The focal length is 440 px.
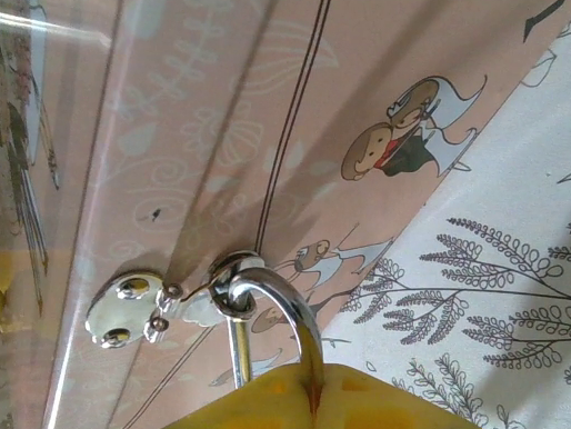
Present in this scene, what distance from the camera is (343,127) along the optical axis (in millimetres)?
77

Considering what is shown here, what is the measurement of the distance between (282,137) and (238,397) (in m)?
0.046

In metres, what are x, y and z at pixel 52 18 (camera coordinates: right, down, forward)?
(-0.040, -0.034, 0.076)

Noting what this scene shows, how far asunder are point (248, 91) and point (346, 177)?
1.36 inches

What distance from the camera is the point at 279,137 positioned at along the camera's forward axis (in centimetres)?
7.1

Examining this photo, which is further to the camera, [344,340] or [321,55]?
[344,340]

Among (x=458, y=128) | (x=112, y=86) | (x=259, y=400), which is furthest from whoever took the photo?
(x=458, y=128)

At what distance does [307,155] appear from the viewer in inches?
3.06

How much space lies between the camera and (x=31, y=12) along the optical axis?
9.2 cm

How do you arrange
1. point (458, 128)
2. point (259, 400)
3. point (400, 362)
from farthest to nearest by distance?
point (400, 362)
point (458, 128)
point (259, 400)

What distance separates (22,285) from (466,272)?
0.123m

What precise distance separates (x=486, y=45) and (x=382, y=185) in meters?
0.035

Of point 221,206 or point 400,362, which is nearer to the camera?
point 221,206

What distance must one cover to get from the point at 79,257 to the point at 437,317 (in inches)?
3.49

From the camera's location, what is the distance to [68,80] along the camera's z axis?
0.225 feet

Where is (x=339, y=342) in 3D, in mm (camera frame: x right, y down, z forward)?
(18, 43, 145)

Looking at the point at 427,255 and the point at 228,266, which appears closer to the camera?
the point at 228,266

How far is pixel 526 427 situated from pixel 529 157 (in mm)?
62

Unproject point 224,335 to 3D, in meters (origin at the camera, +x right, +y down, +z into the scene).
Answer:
(-0.016, 0.031, 0.112)

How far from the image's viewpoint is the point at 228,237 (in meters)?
0.083

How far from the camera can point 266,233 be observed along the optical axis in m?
0.089

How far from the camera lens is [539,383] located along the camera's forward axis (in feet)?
0.308

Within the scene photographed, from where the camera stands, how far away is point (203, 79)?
56 millimetres
